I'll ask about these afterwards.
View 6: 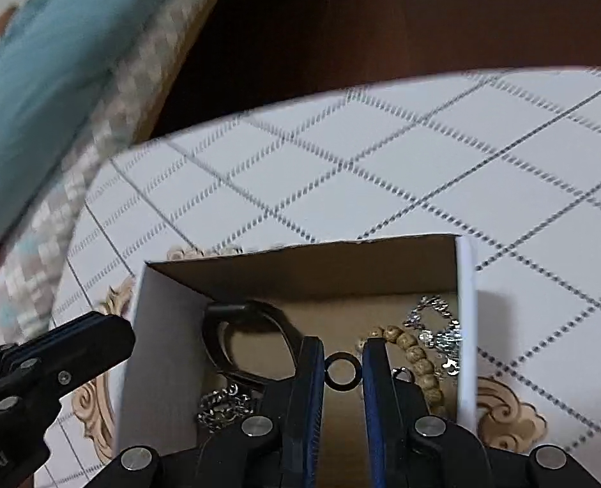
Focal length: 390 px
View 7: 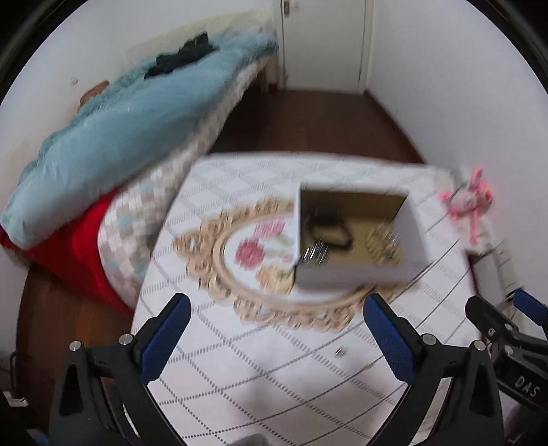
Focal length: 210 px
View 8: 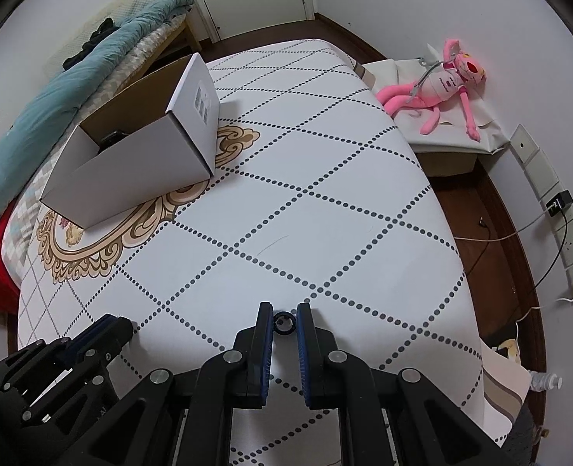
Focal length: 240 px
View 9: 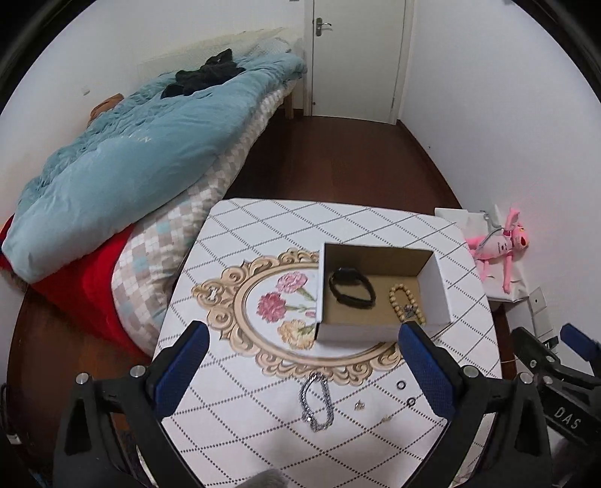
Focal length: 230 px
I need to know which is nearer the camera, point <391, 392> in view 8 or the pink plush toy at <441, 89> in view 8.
Pretty sure it's point <391, 392> in view 8.
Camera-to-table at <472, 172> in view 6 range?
Roughly 22.8 cm.
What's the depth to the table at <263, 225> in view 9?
It's roughly 43.0 cm from the lens.
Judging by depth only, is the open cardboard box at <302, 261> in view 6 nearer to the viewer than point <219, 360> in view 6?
yes
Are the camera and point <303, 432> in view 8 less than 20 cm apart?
yes
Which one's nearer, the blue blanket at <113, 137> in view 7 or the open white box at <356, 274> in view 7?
Closer: the open white box
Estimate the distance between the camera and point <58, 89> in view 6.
Its depth is about 41.5 cm.
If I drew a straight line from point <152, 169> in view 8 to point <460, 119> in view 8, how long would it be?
Close to 71.2 cm.
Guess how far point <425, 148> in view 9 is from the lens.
I'd estimate 142.7 cm.
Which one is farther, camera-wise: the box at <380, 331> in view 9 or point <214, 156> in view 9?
That would be point <214, 156> in view 9.
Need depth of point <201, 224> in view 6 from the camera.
The camera is 30.9 cm from point <201, 224> in view 6.
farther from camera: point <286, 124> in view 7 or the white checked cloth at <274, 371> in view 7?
The farther one is point <286, 124> in view 7.
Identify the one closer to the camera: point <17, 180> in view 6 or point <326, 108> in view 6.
Point <326, 108> in view 6 is closest.
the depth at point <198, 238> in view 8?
I'd say 16.0 cm.
